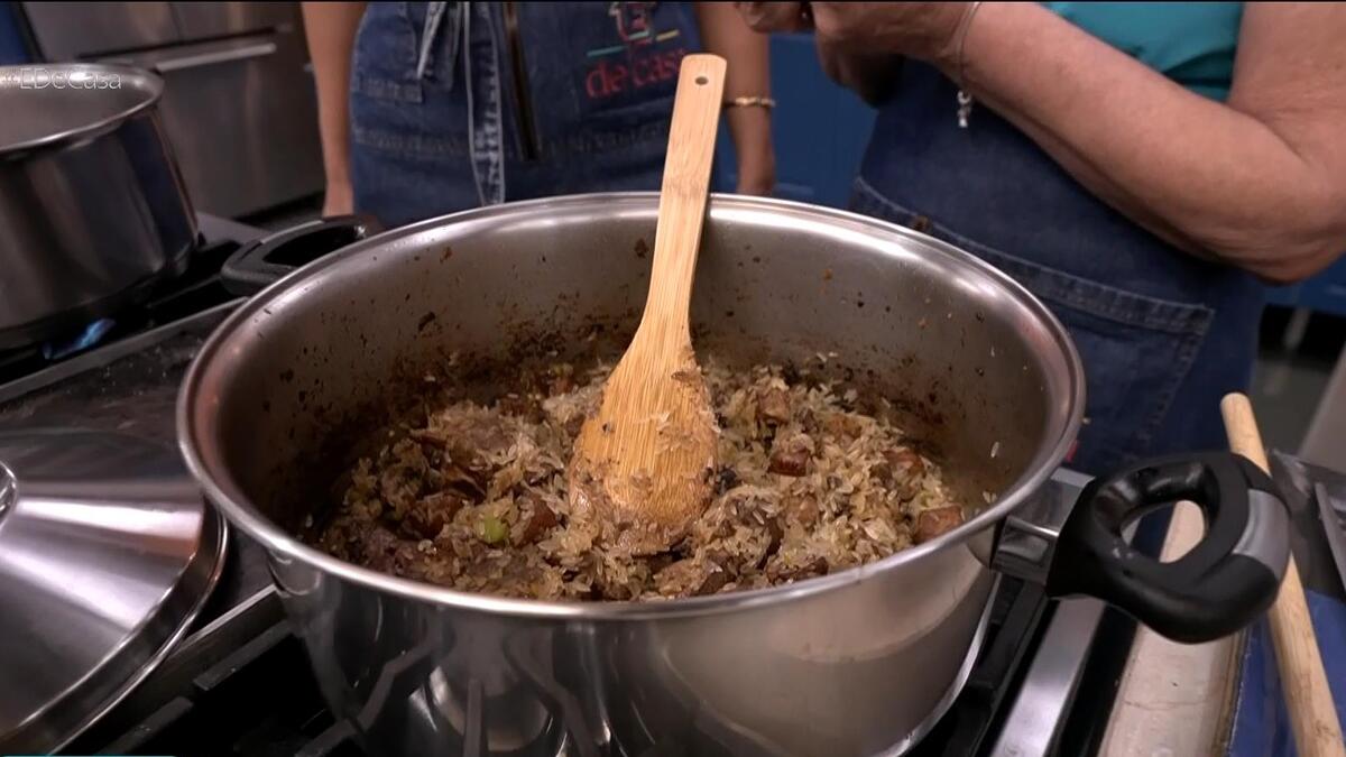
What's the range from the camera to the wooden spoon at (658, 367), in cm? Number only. 55.7
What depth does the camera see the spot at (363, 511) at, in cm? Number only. 57.0
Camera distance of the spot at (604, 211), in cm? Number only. 59.3
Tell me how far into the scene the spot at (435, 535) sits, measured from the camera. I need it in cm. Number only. 54.7
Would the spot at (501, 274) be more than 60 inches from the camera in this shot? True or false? false
